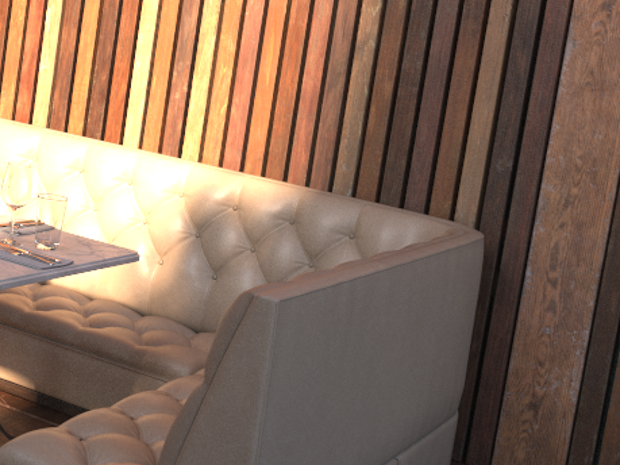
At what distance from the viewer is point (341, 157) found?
14.6ft

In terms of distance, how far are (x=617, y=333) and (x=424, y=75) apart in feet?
3.65

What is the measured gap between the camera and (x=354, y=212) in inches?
168

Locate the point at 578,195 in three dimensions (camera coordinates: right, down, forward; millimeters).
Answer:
(904, -129, 4090)

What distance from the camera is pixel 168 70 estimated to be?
15.6ft

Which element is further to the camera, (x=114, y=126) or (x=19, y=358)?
(x=114, y=126)

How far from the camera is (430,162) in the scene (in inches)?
169

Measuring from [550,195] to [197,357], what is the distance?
1317 mm

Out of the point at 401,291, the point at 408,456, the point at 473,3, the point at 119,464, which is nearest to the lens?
the point at 119,464

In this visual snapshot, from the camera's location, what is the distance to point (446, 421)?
3995mm

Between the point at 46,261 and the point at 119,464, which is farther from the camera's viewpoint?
the point at 46,261

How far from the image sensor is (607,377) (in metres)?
4.10

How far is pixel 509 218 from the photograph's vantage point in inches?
165

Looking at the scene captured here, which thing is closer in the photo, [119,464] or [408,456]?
[119,464]

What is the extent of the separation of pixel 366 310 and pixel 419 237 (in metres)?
1.06

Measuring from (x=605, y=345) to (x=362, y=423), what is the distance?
1203 mm

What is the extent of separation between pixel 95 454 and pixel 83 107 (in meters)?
2.19

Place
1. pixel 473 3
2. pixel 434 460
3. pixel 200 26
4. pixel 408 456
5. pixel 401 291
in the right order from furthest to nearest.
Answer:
1. pixel 200 26
2. pixel 473 3
3. pixel 434 460
4. pixel 408 456
5. pixel 401 291

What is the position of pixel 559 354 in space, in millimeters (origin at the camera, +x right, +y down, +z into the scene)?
(849, 412, 4176)

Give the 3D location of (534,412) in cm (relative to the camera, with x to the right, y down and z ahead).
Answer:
(77, 62, 423)

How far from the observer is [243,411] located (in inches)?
106

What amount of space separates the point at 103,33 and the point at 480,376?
80.3 inches

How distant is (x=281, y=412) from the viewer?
109 inches
